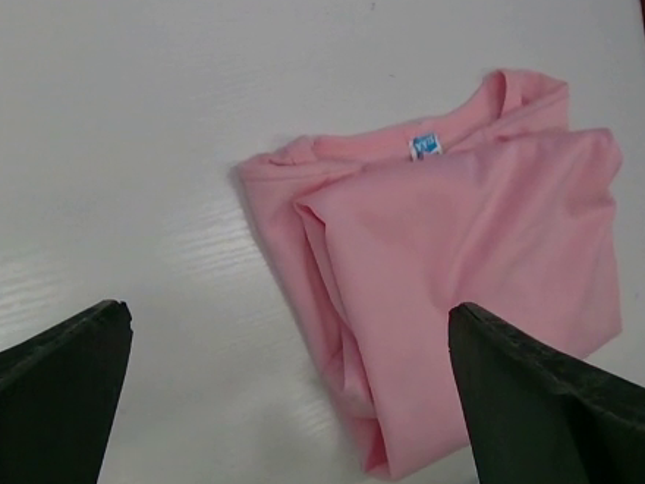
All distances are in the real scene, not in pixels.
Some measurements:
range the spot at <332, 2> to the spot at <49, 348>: 33.7 centimeters
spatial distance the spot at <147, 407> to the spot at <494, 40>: 35.6 centimeters
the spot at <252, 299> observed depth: 33.8 centimeters
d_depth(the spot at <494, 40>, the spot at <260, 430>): 10.7 centimeters
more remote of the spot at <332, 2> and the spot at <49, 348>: the spot at <332, 2>
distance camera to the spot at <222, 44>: 34.8 centimeters
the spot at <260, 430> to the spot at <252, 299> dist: 7.5 centimeters
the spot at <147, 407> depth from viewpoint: 30.7 centimeters
